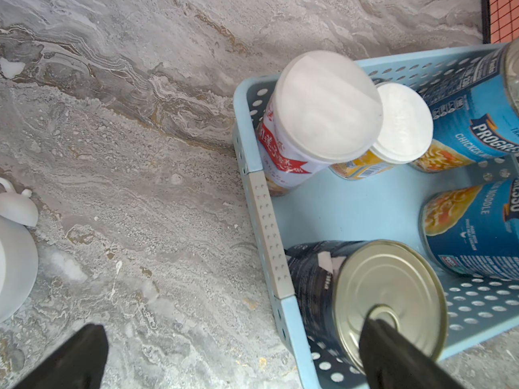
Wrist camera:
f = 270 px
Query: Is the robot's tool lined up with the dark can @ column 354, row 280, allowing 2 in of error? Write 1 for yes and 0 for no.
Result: 0
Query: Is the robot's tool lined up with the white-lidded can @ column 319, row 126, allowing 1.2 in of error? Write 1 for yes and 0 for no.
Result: 0
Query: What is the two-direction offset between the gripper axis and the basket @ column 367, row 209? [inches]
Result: right: 5.4 in and down: 2.7 in
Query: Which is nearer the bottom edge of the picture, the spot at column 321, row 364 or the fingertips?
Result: the spot at column 321, row 364
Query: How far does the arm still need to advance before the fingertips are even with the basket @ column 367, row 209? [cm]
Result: roughly 17.3 cm
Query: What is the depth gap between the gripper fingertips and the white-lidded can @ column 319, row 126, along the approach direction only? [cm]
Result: roughly 8.5 cm
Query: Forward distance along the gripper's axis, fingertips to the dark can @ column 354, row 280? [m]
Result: roughly 0.049 m
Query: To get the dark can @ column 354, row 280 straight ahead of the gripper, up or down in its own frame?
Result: down
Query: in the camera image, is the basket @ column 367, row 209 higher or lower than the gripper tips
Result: higher
